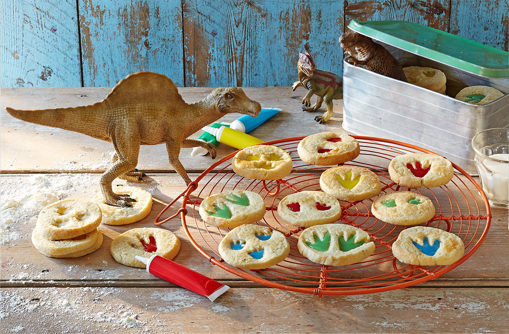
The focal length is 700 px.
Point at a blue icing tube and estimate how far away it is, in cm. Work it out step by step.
Position in the image: (252, 121)
Edges: (232, 128), (280, 109)
Apparent size = √((280 − 232)² + (128 − 109)²) = 52 px
Actual size ≈ 6.4 cm
Distance = focal length × actual size ÷ apparent size = 700 × 6.4 ÷ 52 = 86.2 cm
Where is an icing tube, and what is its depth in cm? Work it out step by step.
Position in the image: (183, 276)
Edges: (135, 256), (224, 293)
Apparent size = √((224 − 135)² + (293 − 256)²) = 96 px
Actual size ≈ 8.1 cm
Distance = focal length × actual size ÷ apparent size = 700 × 8.1 ÷ 96 = 59.1 cm
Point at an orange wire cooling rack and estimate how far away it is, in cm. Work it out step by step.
Position in the image: (356, 214)
Edges: (157, 220), (488, 225)
Apparent size = √((488 − 157)² + (225 − 220)²) = 331 px
Actual size ≈ 31.5 cm
Distance = focal length × actual size ÷ apparent size = 700 × 31.5 ÷ 331 = 66.6 cm
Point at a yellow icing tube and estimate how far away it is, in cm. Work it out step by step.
Position in the image: (233, 137)
Edges: (201, 129), (264, 142)
Apparent size = √((264 − 201)² + (142 − 129)²) = 64 px
Actual size ≈ 7.4 cm
Distance = focal length × actual size ÷ apparent size = 700 × 7.4 ÷ 64 = 80.9 cm
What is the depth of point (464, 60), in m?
0.717
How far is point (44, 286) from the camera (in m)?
0.606
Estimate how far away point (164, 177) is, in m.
0.767
